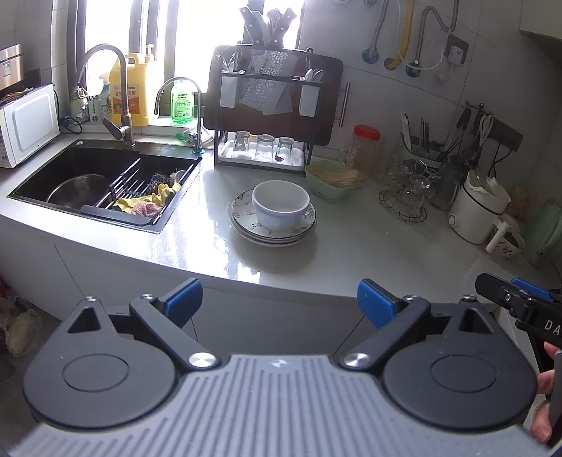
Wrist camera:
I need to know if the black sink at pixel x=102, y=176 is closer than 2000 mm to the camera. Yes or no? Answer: Yes
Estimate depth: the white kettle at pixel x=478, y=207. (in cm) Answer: Around 62.9 cm.
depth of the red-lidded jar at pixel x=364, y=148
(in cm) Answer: 78.7 cm from the camera.
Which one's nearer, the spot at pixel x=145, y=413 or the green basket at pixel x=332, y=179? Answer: The spot at pixel x=145, y=413 is closer.
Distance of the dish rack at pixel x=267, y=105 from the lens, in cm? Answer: Around 71.1 cm.
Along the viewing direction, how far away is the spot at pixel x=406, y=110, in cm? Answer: 80.7 cm.
